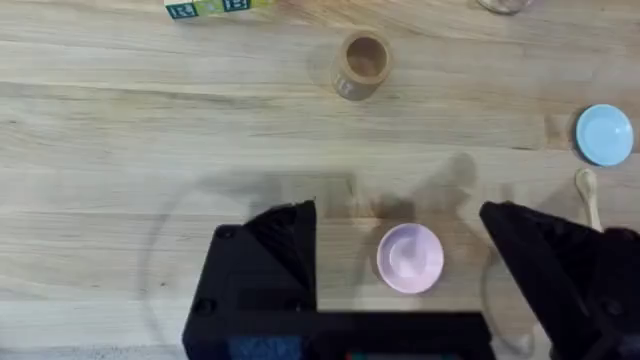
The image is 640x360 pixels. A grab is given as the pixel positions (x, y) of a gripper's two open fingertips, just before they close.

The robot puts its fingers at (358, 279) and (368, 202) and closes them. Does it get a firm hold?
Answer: No

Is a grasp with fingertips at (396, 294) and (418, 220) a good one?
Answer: Yes

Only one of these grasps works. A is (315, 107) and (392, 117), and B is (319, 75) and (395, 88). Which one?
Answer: B

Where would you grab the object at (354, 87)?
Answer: [[329, 49], [389, 87]]

